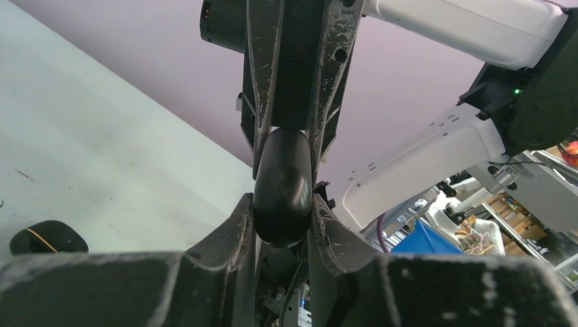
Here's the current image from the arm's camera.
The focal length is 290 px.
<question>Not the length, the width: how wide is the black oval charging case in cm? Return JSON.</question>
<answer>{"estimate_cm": 2.3}</answer>
